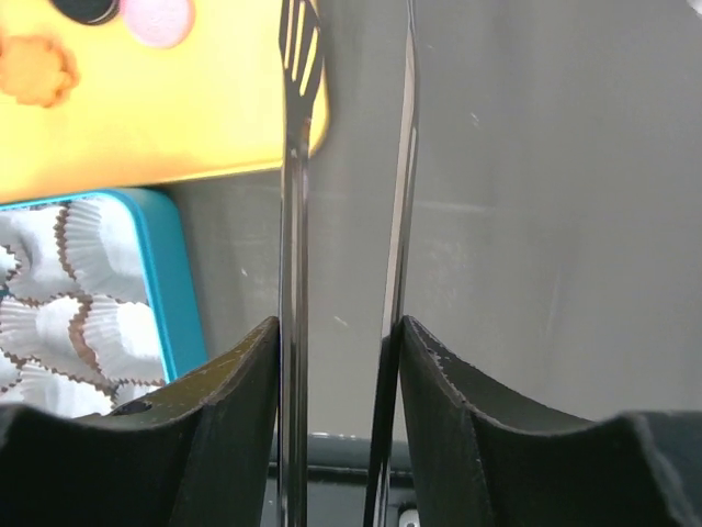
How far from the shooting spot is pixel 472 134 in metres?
0.288

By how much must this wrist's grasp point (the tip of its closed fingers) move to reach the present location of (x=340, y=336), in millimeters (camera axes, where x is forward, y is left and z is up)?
(166, 4, -30)

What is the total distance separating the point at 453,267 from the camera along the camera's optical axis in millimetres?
304

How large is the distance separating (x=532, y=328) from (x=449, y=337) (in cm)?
6.1

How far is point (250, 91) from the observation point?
0.283 m

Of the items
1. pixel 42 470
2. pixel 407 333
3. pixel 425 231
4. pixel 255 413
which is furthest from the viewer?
pixel 425 231

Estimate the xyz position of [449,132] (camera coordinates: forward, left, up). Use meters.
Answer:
(0.288, -0.066, 0.091)

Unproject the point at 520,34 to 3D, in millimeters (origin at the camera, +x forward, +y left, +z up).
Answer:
(277, -111, 152)

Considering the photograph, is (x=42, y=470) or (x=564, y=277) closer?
(x=42, y=470)

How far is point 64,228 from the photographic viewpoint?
0.913ft

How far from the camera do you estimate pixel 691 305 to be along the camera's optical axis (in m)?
0.305

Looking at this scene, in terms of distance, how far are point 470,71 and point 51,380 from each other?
0.353m

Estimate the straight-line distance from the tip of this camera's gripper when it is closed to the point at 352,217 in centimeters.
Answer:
16.0

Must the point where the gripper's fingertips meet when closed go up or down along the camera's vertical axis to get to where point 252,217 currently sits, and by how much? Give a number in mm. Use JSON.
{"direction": "up", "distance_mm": 55}

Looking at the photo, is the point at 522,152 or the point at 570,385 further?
the point at 570,385

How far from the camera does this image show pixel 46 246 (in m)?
0.286

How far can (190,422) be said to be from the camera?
6.2 centimetres

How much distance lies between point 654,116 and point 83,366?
42.2 cm

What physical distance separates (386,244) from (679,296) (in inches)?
8.42

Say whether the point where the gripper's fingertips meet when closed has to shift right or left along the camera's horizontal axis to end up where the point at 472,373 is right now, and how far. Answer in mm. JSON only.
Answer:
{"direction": "right", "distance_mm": 30}

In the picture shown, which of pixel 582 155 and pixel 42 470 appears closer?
pixel 42 470

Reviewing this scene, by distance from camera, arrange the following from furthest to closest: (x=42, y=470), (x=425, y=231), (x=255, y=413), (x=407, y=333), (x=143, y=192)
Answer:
(x=425, y=231), (x=143, y=192), (x=407, y=333), (x=255, y=413), (x=42, y=470)

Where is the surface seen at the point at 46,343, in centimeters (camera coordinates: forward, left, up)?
(29.0, 20.8, -5.2)

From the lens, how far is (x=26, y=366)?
29.3 cm

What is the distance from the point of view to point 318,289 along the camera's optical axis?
309mm

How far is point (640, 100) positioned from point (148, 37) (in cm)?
32.5

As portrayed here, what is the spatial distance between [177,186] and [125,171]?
3.5 cm
